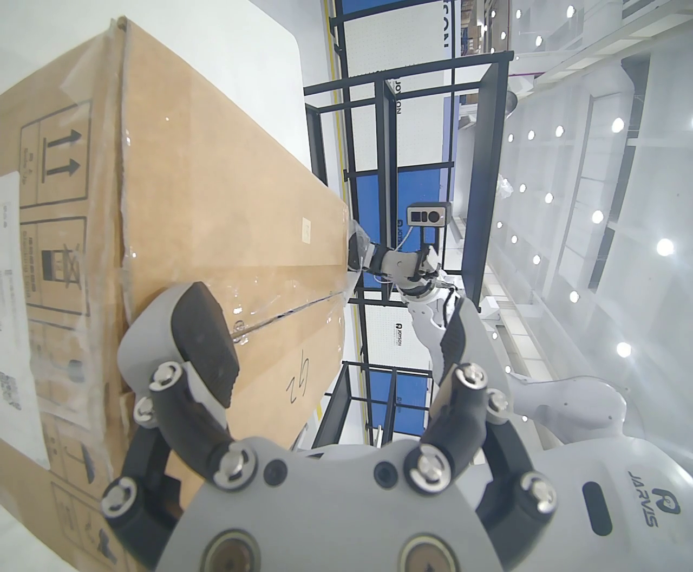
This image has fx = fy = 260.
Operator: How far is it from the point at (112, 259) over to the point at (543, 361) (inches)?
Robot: 227.6 in
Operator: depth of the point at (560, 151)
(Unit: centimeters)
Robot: 433.2 cm
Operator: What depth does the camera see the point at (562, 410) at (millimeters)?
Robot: 483 mm
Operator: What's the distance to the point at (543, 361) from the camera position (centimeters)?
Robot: 431.1 cm
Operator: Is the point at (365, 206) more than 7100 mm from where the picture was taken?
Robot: No
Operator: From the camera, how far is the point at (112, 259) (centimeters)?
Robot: 8.2 cm
